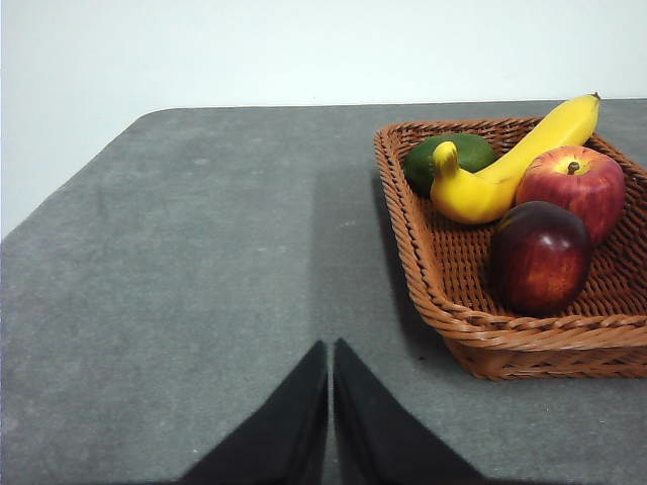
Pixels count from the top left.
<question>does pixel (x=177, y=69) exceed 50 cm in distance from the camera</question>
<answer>Yes.</answer>
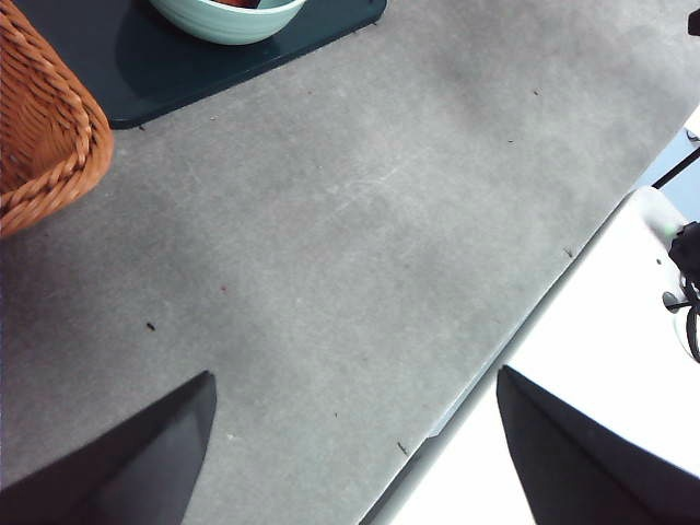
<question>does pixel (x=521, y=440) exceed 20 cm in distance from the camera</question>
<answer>No.</answer>
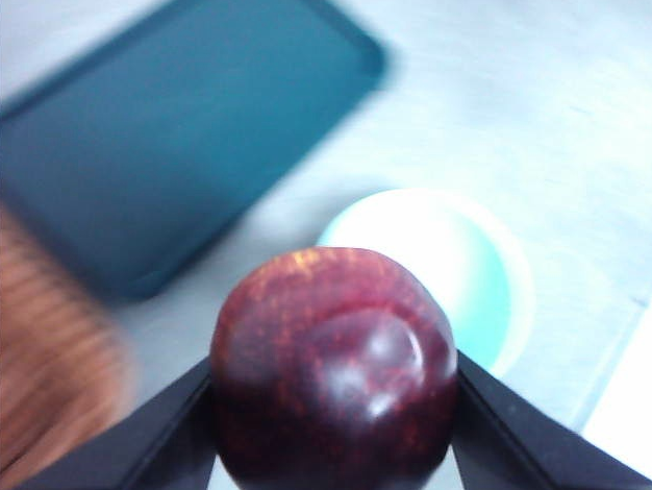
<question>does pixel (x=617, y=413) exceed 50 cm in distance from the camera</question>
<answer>No.</answer>
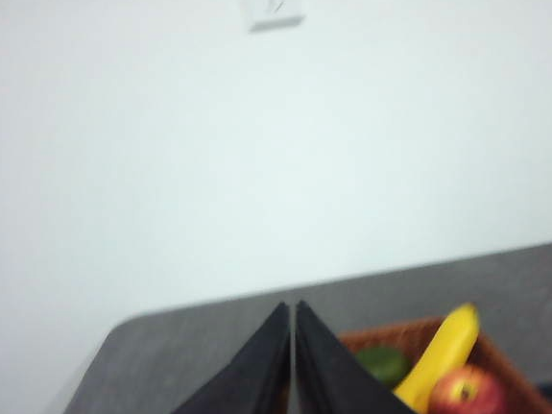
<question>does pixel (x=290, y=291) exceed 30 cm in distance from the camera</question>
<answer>Yes.</answer>
